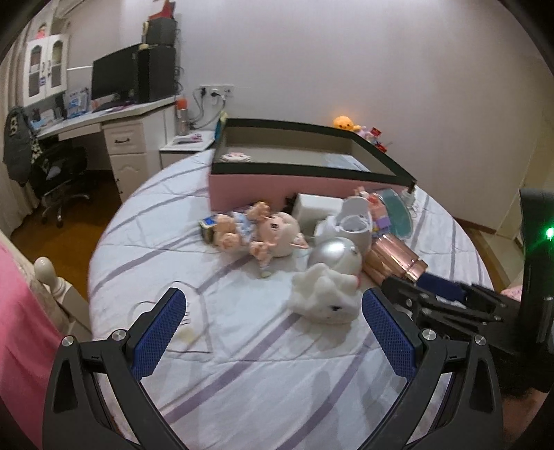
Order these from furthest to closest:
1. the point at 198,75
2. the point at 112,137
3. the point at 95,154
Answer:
the point at 95,154
the point at 198,75
the point at 112,137

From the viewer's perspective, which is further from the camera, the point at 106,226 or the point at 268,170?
the point at 106,226

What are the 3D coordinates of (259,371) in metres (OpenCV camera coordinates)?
(-0.007, 0.091, 0.113)

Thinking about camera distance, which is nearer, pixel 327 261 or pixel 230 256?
pixel 327 261

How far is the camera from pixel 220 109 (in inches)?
50.26

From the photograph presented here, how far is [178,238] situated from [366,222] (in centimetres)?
18.1

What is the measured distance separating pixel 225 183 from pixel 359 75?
4.687 feet

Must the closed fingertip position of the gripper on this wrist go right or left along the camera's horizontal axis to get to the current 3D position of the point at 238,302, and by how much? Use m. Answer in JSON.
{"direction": "left", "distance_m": 0.025}

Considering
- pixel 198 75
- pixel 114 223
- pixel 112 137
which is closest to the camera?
pixel 114 223

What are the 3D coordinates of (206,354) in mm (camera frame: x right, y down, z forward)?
(-42, 83, 117)

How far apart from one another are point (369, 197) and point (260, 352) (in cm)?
18.3

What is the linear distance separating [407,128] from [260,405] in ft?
5.80

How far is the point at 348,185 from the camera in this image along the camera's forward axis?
243 mm

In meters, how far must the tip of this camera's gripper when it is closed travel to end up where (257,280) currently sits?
0.04

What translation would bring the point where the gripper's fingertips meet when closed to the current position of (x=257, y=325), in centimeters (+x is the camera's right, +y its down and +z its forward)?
(-1.0, 3.4, 0.8)

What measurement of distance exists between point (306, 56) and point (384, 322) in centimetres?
148.8

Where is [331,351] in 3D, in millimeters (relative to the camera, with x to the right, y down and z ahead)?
(42, 86, 127)

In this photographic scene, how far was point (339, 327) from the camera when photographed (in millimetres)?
142

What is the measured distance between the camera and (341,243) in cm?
15.7

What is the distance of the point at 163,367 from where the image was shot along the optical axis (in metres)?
0.10

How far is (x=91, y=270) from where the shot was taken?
0.512ft

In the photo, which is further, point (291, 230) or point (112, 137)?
point (112, 137)

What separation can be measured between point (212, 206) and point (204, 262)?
82 mm

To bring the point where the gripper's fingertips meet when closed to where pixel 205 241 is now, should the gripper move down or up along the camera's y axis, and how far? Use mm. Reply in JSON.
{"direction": "up", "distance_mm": 22}

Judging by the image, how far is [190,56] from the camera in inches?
40.26

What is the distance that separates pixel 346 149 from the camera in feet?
1.43

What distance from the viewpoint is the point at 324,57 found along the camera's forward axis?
101.5 centimetres
